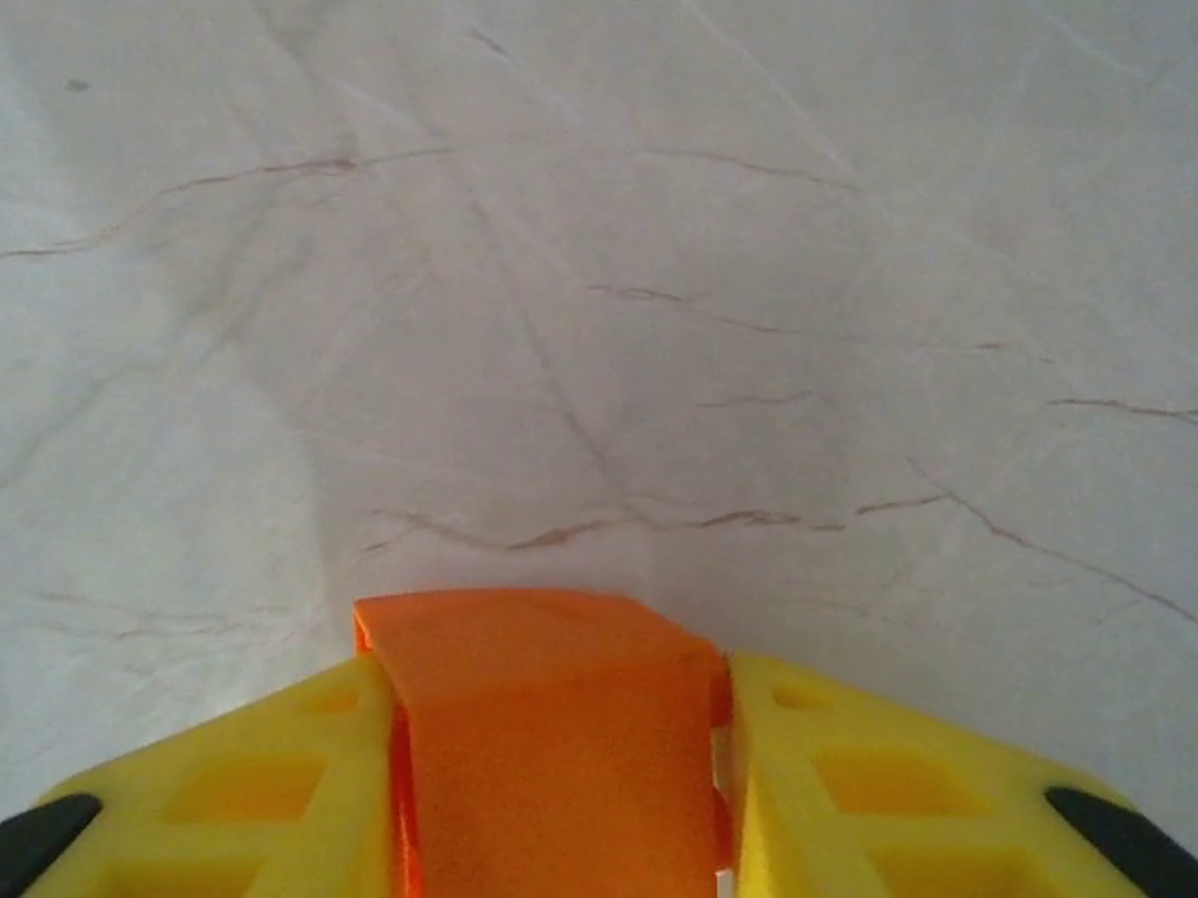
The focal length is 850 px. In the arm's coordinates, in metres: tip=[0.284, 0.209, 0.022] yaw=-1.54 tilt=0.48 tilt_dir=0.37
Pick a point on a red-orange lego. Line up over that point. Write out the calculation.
Red-orange lego: at (542, 727)
Where the gripper would land: (566, 703)
Offset right in the picture: about 0.001 m
Offset up in the picture: about 0.003 m
Picture right, in the arm's axes = (cos(yaw), sin(yaw)) = (cos(-1.54), sin(-1.54)) = (0.031, -1.000)
Picture up, in the arm's axes = (-sin(yaw), cos(yaw)) = (1.000, 0.031)
Move = offset right * picture right + offset up * picture up = 0.001 * (0.031, -1.000) + 0.003 * (1.000, 0.031) = (0.003, -0.001) m
Goal = tip + move = (0.284, 0.209) + (0.003, -0.001) = (0.287, 0.208) m
Length of the move = sqrt(0.003^2 + (-0.001)^2) = 0.003 m
Already lined up (within 0.02 m)? 0.003 < 0.02, so yes
